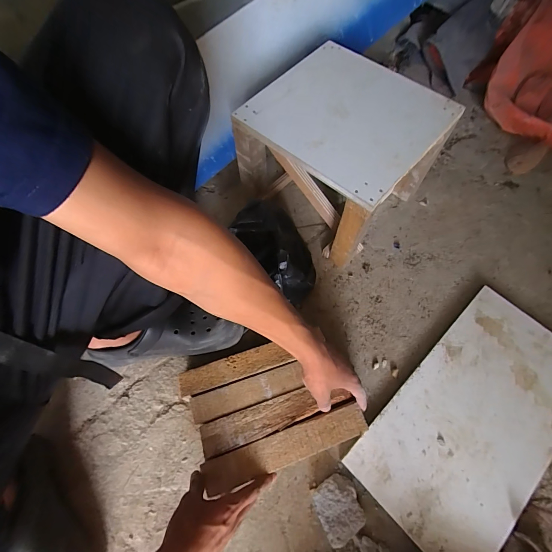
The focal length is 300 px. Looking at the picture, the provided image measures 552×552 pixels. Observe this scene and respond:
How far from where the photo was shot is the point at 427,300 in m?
0.586

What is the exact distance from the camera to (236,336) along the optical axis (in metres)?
0.506

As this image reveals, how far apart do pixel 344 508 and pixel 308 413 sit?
5.33 inches

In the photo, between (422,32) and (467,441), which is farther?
(422,32)

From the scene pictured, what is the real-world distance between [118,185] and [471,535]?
24.18 inches

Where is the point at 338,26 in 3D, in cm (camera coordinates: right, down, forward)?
(14.9, -59.9, 71.5)

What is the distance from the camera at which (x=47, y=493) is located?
45.0cm

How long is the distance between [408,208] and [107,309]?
0.626 meters

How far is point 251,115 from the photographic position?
493mm

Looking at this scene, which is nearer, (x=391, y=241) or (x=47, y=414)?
(x=47, y=414)

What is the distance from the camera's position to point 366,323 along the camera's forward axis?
566 mm

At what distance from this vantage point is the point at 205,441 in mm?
446

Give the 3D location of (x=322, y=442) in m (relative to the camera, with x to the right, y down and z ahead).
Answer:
(0.069, 0.249, 0.446)

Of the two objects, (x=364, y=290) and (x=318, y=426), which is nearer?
(x=318, y=426)

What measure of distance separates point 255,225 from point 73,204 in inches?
12.34

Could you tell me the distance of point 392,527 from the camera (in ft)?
1.444

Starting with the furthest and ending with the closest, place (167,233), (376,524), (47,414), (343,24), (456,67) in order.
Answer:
1. (456,67)
2. (343,24)
3. (47,414)
4. (376,524)
5. (167,233)

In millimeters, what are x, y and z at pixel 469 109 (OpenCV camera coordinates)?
(537, -462, 824)

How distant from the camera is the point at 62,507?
0.445 metres

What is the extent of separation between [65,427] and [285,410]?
36.8 centimetres

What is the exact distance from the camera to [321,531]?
43.8 centimetres

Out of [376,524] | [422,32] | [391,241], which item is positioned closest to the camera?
[376,524]

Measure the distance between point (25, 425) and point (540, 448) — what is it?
0.715 m
